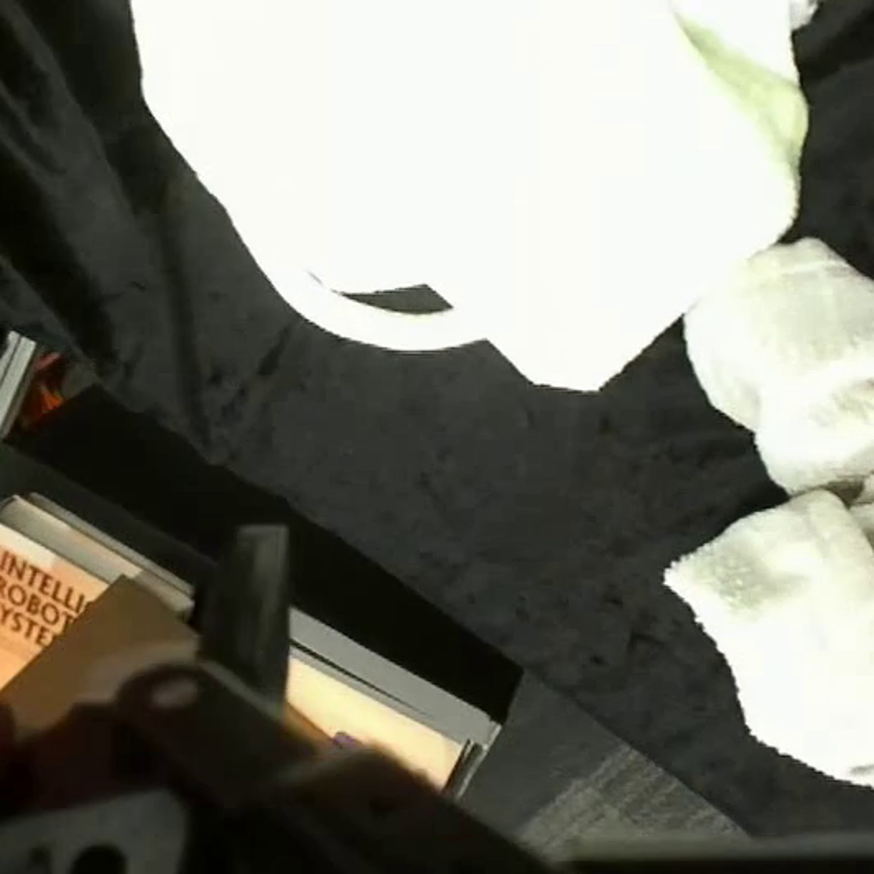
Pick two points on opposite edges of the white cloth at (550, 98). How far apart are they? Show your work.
Real size ≈ 21.4 cm
Opposite edges: (145, 98), (802, 98)
Size in the image = 802 − 145 = 657 px
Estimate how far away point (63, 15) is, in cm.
44.7
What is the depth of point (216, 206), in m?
0.46
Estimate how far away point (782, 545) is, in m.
0.38
